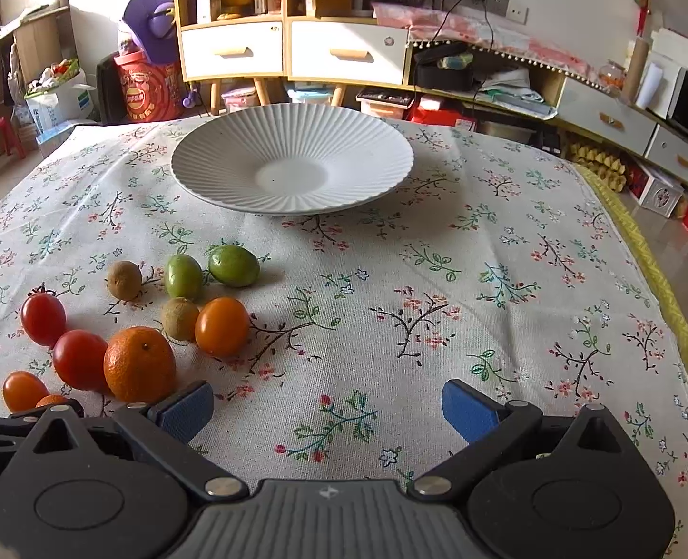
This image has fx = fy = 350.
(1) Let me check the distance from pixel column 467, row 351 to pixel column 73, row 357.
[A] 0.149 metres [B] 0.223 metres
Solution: [B]
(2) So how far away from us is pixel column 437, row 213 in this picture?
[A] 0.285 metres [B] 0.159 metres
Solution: [A]
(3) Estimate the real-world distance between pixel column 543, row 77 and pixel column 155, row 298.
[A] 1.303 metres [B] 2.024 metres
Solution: [A]
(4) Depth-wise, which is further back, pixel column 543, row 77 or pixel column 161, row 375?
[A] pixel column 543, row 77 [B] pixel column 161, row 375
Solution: [A]
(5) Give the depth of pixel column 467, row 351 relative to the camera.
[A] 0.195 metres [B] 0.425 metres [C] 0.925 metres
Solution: [A]
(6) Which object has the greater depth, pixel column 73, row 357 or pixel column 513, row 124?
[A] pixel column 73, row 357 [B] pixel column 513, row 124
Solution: [B]
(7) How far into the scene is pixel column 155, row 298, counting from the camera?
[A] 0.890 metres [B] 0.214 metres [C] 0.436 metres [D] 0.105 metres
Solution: [B]
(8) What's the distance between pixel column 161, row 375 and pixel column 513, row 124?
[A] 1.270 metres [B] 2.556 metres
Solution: [A]
